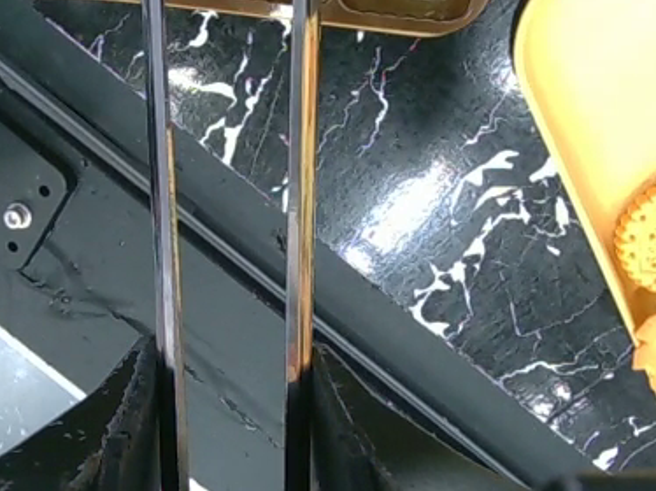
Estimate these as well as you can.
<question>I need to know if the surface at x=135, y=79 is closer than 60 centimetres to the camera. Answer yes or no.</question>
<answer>yes</answer>
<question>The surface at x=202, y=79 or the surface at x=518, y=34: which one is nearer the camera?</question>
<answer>Of the surface at x=202, y=79 and the surface at x=518, y=34, the camera is closer to the surface at x=518, y=34.</answer>
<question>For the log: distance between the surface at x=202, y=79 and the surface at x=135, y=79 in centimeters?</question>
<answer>In the real scene, the surface at x=202, y=79 and the surface at x=135, y=79 are separated by 3.2 centimetres, point to point.</answer>
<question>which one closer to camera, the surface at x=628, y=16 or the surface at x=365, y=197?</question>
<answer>Of the surface at x=628, y=16 and the surface at x=365, y=197, nearest the camera position is the surface at x=628, y=16.</answer>
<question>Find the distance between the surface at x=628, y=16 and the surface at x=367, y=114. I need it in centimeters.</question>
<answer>The distance separating the surface at x=628, y=16 and the surface at x=367, y=114 is roughly 10.1 centimetres.</answer>
